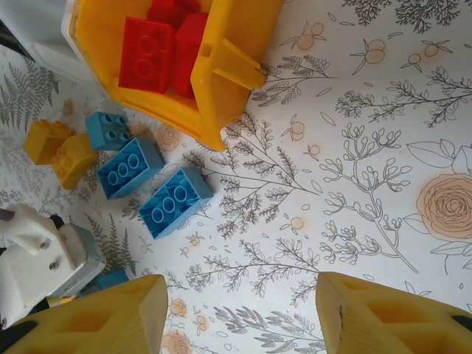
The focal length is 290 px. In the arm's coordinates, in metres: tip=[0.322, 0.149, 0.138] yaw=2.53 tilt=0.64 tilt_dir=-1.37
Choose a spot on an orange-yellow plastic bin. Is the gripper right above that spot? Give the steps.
Orange-yellow plastic bin: at (236, 37)
Spot straight below the gripper: (324, 223)
Gap right in the picture ≈ -0.034 m
Gap up in the picture ≈ 0.114 m
Picture right, in the arm's axes = (cos(yaw), sin(yaw)) = (cos(2.53), sin(2.53)) = (-0.819, 0.574)
Picture up, in the arm's axes = (-sin(yaw), cos(yaw)) = (-0.574, -0.819)
Move = gap right * picture right + gap up * picture up = -0.034 * (-0.819, 0.574) + 0.114 * (-0.574, -0.819) = (-0.038, -0.113) m
New position = tip + move = (0.322, 0.149) + (-0.038, -0.113) = (0.284, 0.036) m
Distance to move = sqrt((-0.038)^2 + (-0.113)^2) = 0.119 m
Lined up (within 0.02 m)? 0.119 >= 0.02, so no
